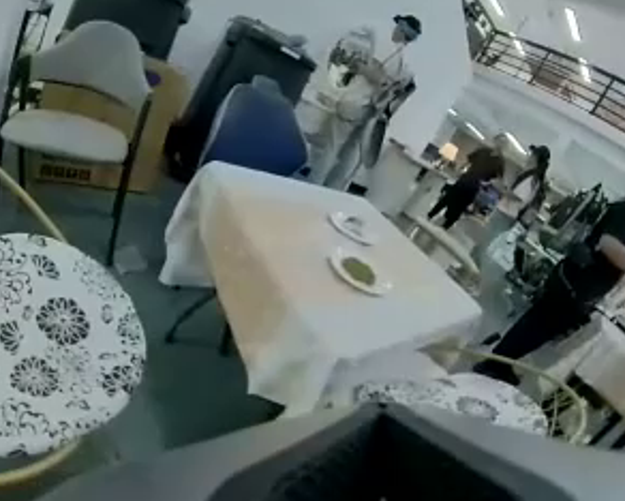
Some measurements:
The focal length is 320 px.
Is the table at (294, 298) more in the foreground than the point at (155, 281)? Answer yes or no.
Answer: Yes
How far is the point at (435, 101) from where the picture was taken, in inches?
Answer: The depth is 134.8 in.
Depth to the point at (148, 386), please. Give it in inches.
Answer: Somewhere near 37.0 in.
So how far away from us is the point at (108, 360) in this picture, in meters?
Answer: Its depth is about 0.475 m.
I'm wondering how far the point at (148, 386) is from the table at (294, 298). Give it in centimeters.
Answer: Around 72.3 cm, point to point.
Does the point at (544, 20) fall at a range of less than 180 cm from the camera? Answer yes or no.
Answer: No
